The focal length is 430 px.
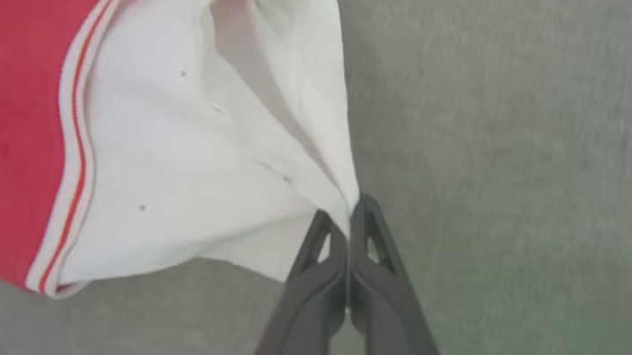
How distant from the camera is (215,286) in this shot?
17.2 cm

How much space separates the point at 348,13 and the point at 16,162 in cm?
14.9

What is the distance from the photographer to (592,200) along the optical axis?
15.7 centimetres

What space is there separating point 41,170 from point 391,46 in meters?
0.148

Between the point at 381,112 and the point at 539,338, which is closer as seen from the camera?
the point at 539,338

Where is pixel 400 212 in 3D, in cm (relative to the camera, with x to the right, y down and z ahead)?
(3.3, 1.3, 16.6)

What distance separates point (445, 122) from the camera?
6.75 inches

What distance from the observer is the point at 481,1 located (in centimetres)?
18.4

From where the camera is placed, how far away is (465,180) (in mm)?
165

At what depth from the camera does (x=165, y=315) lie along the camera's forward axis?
0.174 meters

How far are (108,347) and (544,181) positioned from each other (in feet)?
0.585

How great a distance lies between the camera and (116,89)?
0.489 ft

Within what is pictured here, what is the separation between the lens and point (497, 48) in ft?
0.580

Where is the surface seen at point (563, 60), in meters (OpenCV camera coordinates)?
(0.105, -0.049, 0.172)

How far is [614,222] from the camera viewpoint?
0.154 meters

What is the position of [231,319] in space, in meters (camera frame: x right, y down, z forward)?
(-0.031, 0.053, 0.169)

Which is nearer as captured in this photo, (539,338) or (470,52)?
(539,338)

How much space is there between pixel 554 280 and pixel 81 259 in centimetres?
16.4

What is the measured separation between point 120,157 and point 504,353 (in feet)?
0.481

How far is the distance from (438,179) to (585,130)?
2.46 inches
